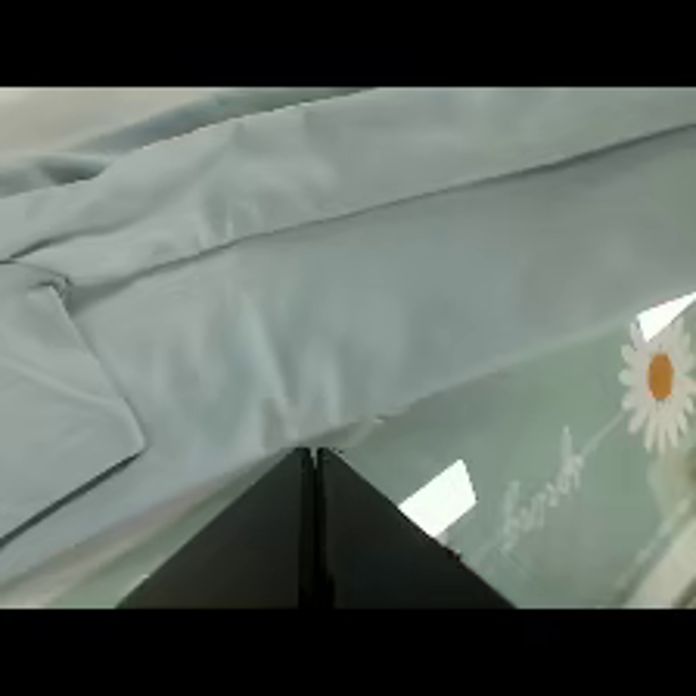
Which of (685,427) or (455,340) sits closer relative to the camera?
(455,340)

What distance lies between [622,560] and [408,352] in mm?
251

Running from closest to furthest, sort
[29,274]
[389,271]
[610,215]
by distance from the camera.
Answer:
[29,274] → [389,271] → [610,215]

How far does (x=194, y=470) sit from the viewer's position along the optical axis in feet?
1.067

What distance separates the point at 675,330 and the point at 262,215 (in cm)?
37.7

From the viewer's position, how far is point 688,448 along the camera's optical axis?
0.584 meters

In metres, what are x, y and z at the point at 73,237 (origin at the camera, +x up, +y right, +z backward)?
(0.049, -0.100, -0.297)

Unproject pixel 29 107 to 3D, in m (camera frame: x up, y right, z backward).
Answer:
(0.098, -0.114, -0.288)

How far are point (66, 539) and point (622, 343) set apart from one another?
402mm

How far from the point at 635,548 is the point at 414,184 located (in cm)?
31.6

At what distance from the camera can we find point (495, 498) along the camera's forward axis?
445 mm

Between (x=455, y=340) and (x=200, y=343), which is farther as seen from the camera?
(x=455, y=340)

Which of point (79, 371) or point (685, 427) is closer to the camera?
point (79, 371)

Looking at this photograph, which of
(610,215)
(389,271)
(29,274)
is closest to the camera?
(29,274)

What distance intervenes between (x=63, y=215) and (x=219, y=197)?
0.072m

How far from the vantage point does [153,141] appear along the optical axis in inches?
12.52

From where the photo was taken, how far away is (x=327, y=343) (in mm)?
371

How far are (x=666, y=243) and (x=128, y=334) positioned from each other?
436mm

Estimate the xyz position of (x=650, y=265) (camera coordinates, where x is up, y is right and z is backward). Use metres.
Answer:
(0.070, 0.243, -0.555)

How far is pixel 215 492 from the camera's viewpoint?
33.2cm

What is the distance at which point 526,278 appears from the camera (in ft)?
1.531

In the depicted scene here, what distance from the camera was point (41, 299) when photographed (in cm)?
28.7

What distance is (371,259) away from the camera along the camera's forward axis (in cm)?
39.0
